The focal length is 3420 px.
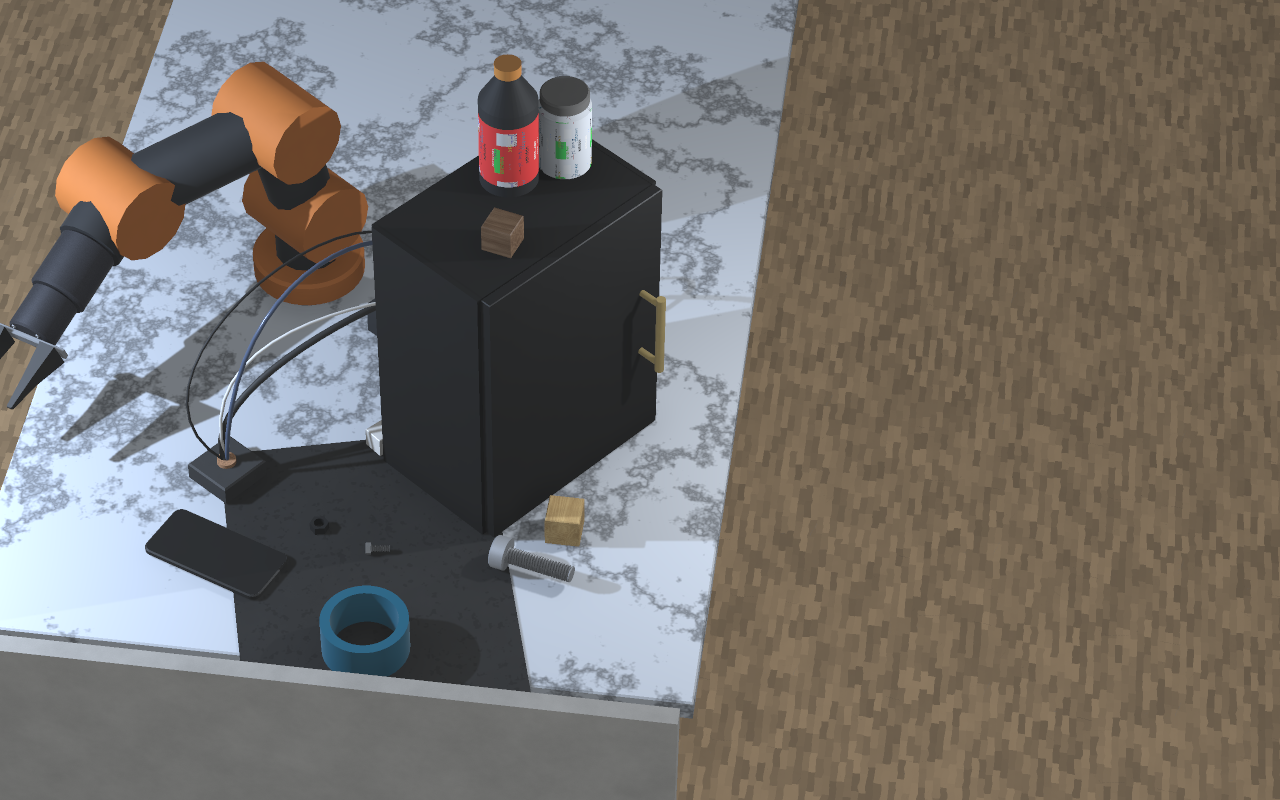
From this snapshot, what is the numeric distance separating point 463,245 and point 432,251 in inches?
1.37

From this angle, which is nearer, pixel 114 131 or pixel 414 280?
pixel 414 280

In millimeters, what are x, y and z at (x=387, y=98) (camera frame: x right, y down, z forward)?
(-329, -393, 4465)

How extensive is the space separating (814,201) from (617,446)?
1.459 m

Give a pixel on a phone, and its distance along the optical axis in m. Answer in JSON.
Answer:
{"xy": [217, 554], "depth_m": 3.886}

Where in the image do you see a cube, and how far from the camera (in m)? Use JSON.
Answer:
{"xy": [564, 520], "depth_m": 3.891}

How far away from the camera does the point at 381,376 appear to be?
3.903m

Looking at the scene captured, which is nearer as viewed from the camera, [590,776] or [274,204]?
[590,776]

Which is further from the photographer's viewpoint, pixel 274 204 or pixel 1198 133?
pixel 1198 133

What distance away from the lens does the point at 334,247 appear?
13.614 feet

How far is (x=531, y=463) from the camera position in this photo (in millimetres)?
3894

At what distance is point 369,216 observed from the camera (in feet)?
14.122

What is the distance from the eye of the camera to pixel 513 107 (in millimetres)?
3697

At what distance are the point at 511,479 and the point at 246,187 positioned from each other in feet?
1.793

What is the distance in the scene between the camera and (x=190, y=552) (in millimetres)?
3887

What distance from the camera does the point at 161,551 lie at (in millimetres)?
3888

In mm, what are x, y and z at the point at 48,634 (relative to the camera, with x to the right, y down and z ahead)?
(-659, 261, 3813)

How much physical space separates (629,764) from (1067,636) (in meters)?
1.543

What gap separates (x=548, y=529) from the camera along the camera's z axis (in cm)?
390.2
